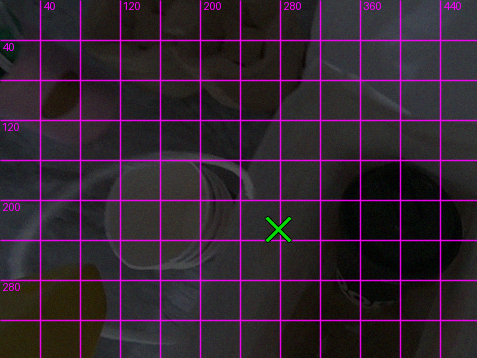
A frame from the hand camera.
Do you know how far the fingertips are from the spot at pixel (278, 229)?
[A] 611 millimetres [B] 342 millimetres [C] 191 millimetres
[C]
